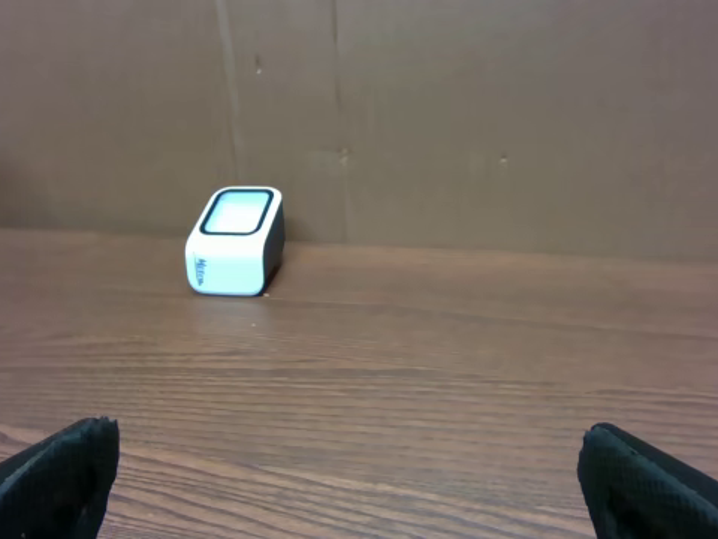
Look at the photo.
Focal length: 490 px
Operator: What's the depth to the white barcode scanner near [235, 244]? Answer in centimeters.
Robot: 50.8 cm
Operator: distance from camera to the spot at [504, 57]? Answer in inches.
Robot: 20.5 in
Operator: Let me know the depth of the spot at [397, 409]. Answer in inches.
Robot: 14.3 in
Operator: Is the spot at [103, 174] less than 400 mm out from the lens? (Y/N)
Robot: N
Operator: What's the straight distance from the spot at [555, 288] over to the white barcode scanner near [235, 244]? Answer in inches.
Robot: 13.5 in
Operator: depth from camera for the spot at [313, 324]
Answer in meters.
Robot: 0.473 m
